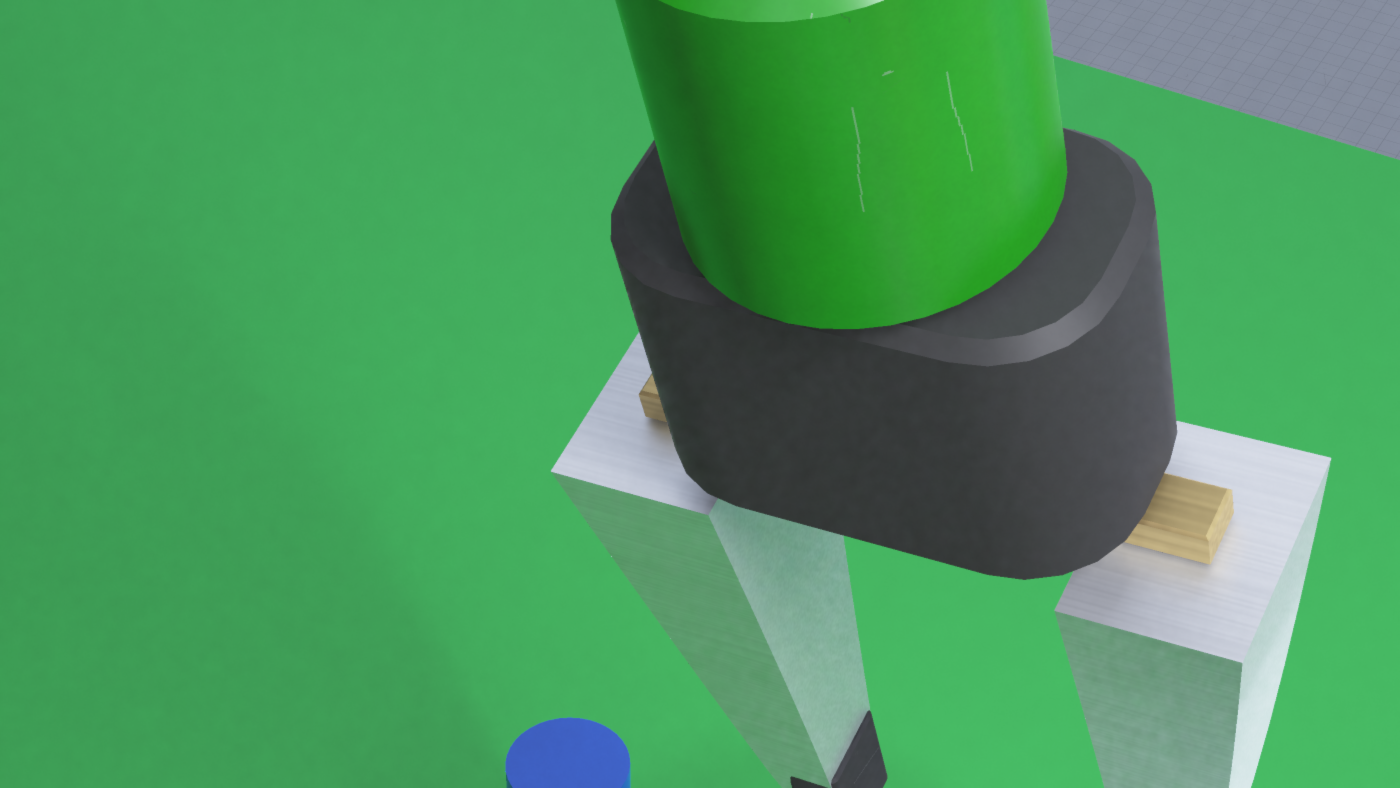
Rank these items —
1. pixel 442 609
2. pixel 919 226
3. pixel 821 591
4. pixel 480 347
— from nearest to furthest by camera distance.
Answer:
pixel 919 226 < pixel 821 591 < pixel 442 609 < pixel 480 347

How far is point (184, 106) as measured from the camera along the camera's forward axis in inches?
43.04

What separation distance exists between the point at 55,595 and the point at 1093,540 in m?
0.586

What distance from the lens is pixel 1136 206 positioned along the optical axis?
0.338 meters

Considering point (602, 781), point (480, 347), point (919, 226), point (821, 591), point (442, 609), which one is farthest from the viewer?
point (480, 347)

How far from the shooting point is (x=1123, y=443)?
34.8 cm

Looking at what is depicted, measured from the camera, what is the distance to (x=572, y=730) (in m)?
0.667

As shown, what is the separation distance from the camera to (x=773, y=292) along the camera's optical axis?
329 millimetres

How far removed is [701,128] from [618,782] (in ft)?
1.194

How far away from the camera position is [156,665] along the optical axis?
33.71 inches

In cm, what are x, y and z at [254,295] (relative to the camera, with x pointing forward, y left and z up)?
(100.0, 16.2, 3.6)

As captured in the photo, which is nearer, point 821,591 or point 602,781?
point 821,591

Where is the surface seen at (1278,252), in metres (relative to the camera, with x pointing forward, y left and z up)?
(1.025, -0.216, 0.053)

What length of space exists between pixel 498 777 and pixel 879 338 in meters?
0.510

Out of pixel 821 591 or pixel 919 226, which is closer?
pixel 919 226

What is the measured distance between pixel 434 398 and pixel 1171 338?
264mm

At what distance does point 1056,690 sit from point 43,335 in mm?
386

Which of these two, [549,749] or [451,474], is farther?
[451,474]

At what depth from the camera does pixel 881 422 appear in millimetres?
346

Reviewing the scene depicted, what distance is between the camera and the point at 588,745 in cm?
66.3

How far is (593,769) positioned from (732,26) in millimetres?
385

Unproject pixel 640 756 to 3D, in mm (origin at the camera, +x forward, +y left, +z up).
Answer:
(829, 18, -109)

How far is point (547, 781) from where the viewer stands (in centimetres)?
65.4
